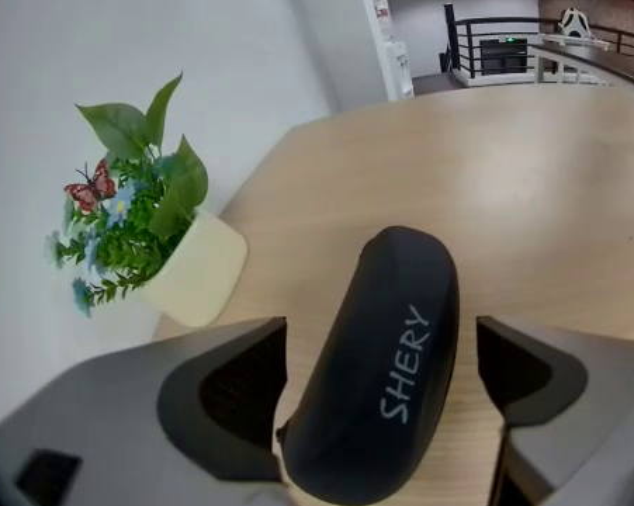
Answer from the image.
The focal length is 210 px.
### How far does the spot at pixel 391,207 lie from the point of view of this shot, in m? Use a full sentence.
The camera is separated from the spot at pixel 391,207 by 0.214 m.

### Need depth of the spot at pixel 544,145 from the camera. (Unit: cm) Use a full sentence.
In camera coordinates, the spot at pixel 544,145 has a depth of 14.6 cm.

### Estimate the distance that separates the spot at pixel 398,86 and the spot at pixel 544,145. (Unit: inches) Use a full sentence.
The vector from the spot at pixel 398,86 to the spot at pixel 544,145 has a length of 58.2 in.

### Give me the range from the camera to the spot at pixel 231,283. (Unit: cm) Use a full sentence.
From where the picture was taken, the spot at pixel 231,283 is about 25.2 cm away.

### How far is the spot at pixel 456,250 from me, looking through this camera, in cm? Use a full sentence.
The distance from the camera to the spot at pixel 456,250 is 15.3 cm.

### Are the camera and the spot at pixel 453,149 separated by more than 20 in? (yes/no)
No

